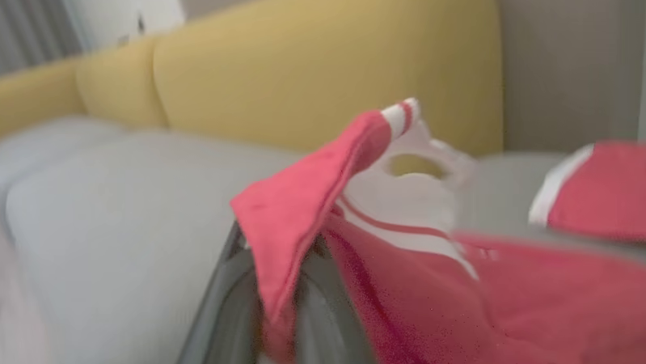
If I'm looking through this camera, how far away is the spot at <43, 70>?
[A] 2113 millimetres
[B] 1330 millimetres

A

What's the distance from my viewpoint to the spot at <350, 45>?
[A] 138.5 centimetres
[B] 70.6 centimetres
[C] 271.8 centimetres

B

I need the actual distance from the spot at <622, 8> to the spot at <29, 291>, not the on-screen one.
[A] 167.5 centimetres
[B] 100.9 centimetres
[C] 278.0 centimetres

A

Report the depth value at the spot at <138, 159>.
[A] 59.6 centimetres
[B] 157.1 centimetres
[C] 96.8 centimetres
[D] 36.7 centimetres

C

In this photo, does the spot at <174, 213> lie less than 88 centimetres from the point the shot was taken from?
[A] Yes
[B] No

A

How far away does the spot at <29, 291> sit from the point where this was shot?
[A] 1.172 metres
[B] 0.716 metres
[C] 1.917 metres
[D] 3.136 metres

A

